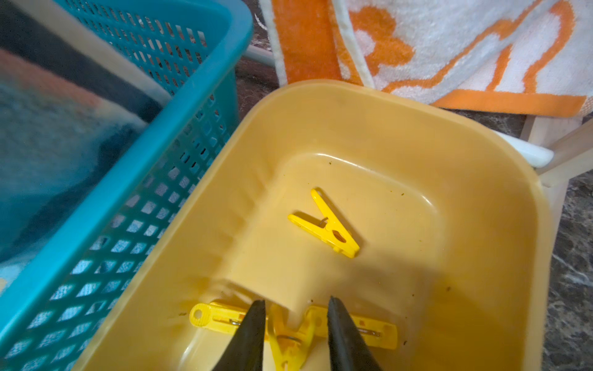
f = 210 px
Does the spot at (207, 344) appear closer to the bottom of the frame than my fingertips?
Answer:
yes
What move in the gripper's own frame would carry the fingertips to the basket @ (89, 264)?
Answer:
left: 9.1 centimeters; up: 2.0 centimeters; forward: 0.5 centimeters
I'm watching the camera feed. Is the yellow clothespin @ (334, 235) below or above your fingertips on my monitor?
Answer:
above
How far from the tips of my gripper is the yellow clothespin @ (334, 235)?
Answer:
approximately 7.3 centimeters
